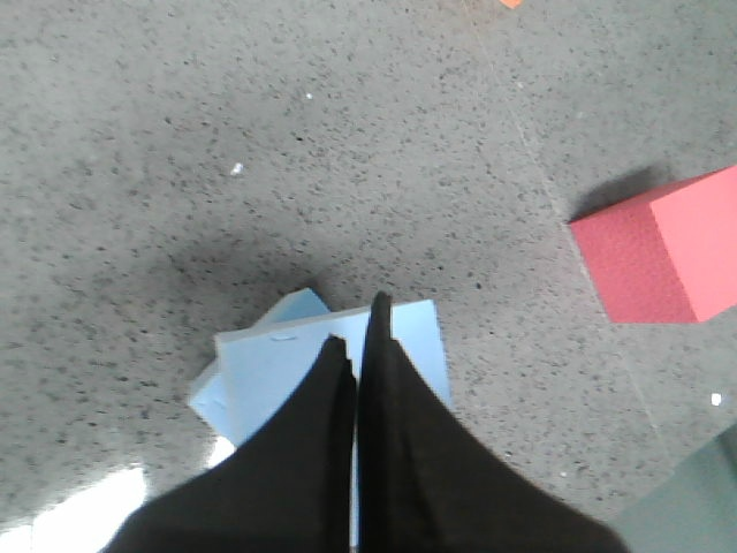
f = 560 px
The spot at (133,75) is at a depth of 263 mm.
The spot at (95,433) is at a depth of 241 mm.
The spot at (21,206) is at a depth of 243 mm.
The spot at (601,288) is at a depth of 311 mm.
The spot at (562,22) is at a depth of 335 mm.
The spot at (152,167) is at a depth of 260 mm.
The spot at (69,445) has a depth from the camera of 238 mm.
